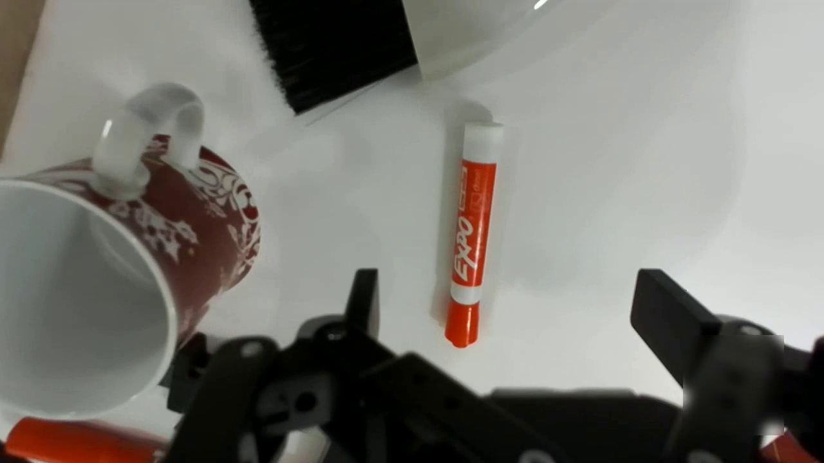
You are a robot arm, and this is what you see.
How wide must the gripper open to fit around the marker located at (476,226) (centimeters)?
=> 1.6cm
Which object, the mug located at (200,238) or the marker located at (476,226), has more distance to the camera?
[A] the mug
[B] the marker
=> B
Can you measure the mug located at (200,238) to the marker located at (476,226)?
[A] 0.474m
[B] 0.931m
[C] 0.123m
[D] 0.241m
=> C
